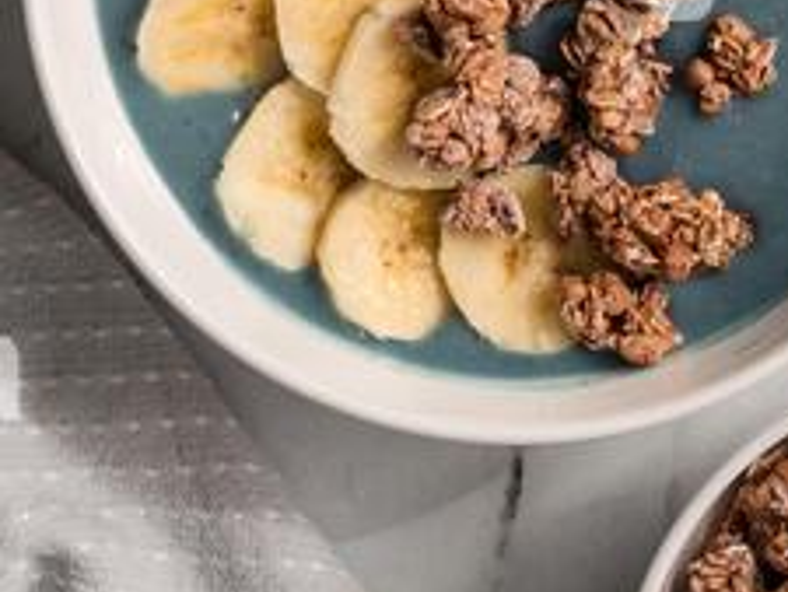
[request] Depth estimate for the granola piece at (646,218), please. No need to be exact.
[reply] 23 inches
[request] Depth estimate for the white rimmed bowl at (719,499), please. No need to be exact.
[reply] 23 inches
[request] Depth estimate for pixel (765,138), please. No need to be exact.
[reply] 23 inches
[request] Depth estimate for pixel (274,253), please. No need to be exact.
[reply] 23 inches
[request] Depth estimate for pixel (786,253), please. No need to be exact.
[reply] 23 inches
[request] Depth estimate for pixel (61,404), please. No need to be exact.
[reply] 24 inches
